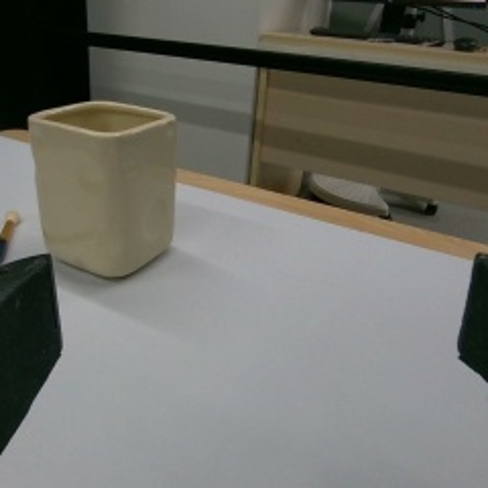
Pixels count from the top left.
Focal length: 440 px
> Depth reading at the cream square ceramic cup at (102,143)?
Around 26.3 centimeters.
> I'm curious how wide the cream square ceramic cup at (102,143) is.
Around 9.4 centimeters.
